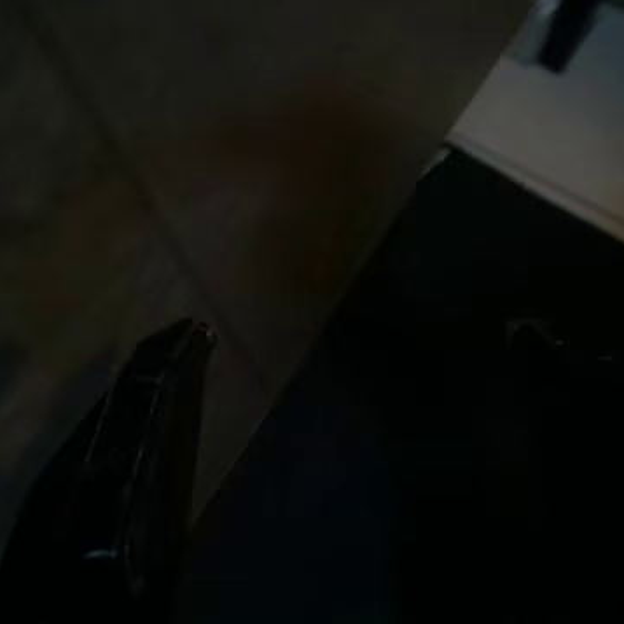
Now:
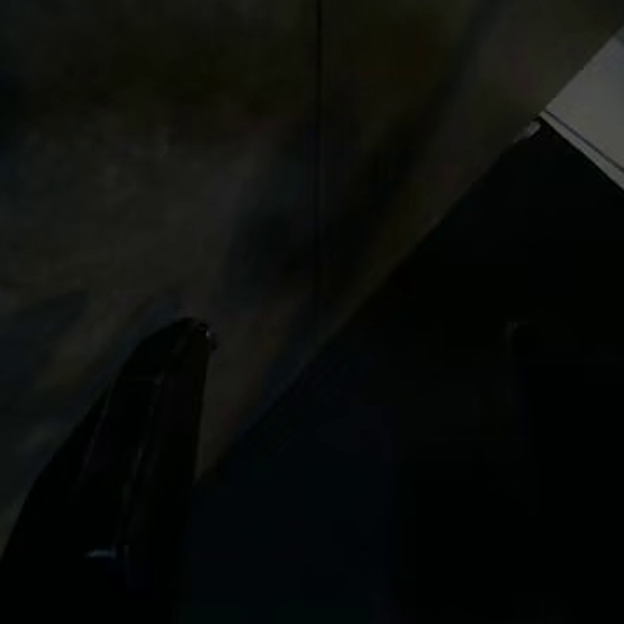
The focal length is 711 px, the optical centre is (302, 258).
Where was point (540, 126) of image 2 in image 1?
[450, 151]
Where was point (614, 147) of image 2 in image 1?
[527, 159]
